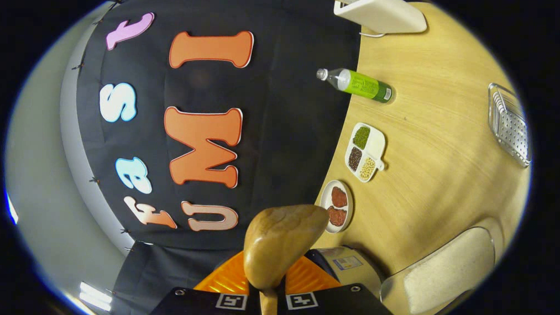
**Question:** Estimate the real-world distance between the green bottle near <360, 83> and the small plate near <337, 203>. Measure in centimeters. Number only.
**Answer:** 44.9

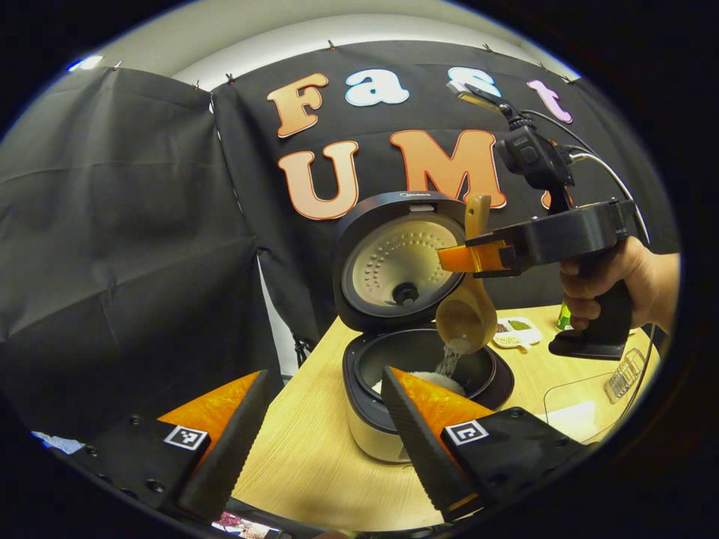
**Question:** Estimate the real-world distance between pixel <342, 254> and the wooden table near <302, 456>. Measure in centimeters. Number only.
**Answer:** 37.7

